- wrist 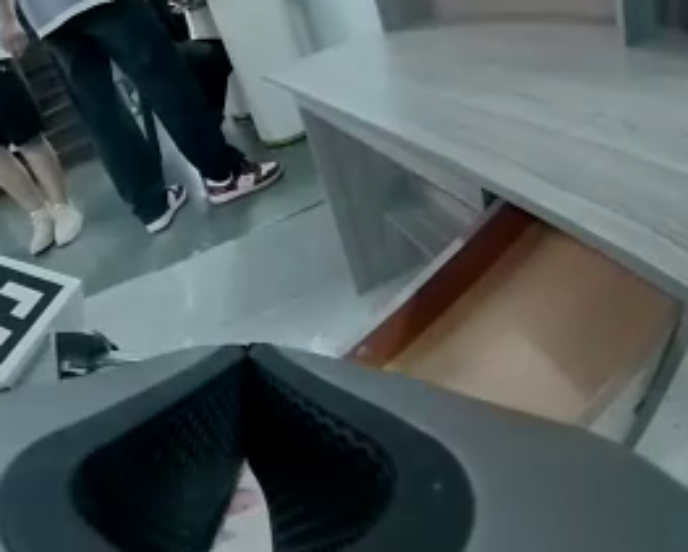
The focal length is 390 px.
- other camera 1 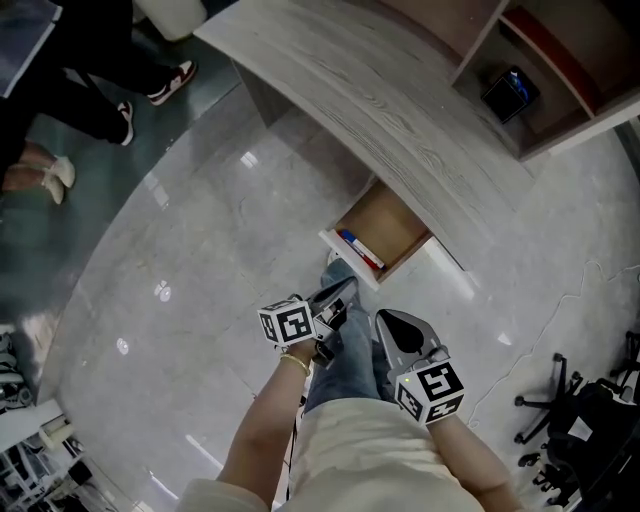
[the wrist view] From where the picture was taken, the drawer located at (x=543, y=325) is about 347 millimeters away.
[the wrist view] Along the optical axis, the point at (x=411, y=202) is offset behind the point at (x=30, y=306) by 908 millimeters.
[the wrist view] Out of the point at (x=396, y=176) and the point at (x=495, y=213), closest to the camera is the point at (x=495, y=213).
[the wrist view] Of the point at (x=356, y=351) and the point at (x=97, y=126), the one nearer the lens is the point at (x=356, y=351).
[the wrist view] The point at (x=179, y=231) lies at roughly 1293 millimeters from the camera.
